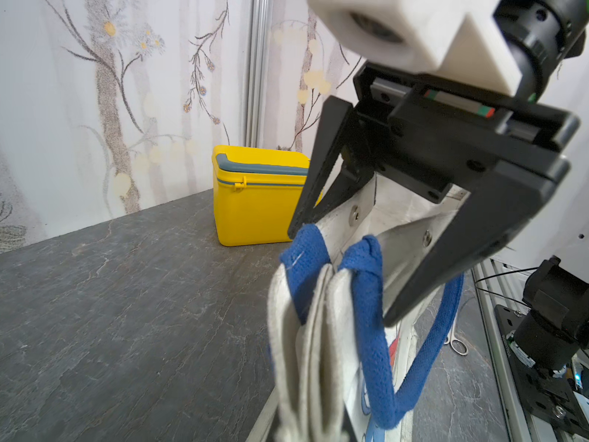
* **the surface at (x=166, y=253) z distance from camera:** 39.0 cm.
* **camera range to the surface at (x=586, y=382):** 29.3 cm.
* **depth at the surface at (x=252, y=361):** 27.5 cm.
* **dist the surface at (x=166, y=253) to the surface at (x=123, y=407):** 19.7 cm.
